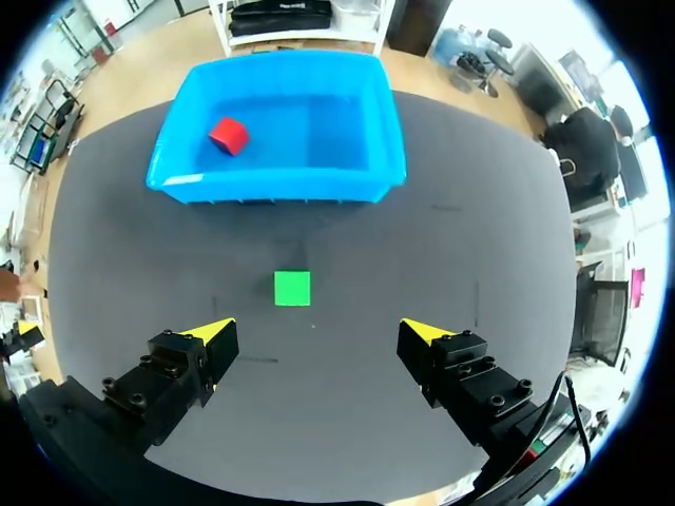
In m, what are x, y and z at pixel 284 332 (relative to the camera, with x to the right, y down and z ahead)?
(-0.041, 0.086, 0.208)

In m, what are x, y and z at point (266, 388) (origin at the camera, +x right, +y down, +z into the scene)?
(-0.063, 0.152, 0.198)

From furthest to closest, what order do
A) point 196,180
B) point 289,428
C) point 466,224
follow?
1. point 466,224
2. point 289,428
3. point 196,180

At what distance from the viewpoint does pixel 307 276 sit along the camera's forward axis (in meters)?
0.188

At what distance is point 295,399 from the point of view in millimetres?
197

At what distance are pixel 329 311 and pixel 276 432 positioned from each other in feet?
0.550

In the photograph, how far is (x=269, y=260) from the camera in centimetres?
21.7

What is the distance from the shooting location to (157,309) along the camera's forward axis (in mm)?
201

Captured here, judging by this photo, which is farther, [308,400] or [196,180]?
[308,400]

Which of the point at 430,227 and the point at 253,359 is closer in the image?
the point at 253,359

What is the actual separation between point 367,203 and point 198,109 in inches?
9.34

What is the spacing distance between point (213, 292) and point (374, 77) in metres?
0.291

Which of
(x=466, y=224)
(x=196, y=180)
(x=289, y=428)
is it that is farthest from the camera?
(x=466, y=224)

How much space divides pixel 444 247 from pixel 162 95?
75.28 inches

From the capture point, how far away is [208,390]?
0.062 m

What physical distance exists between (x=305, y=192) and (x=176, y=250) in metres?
0.161

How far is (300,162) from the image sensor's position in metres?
0.228

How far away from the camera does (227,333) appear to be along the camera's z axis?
0.090m

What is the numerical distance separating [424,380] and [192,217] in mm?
256

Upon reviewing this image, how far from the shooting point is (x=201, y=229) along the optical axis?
0.219 metres

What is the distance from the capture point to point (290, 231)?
0.222 metres

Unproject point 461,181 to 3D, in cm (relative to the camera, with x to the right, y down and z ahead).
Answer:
(17.5, -8.3, 24.2)
